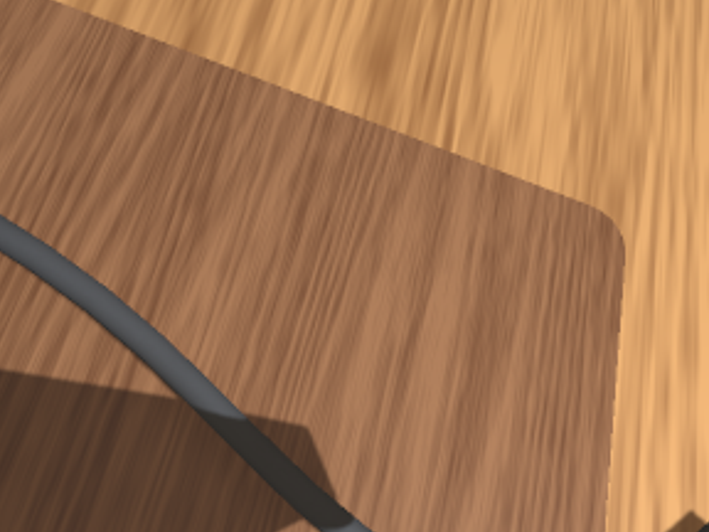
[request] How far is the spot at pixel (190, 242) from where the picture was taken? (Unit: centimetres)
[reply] 20.5 centimetres
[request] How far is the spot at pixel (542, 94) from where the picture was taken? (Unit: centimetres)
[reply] 25.8 centimetres
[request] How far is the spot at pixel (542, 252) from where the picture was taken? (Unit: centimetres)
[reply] 23.4 centimetres
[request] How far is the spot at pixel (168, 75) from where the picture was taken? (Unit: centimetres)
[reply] 22.2 centimetres
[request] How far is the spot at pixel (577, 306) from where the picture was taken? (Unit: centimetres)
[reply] 23.0 centimetres
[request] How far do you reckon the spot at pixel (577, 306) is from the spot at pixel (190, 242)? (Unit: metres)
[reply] 0.096 metres
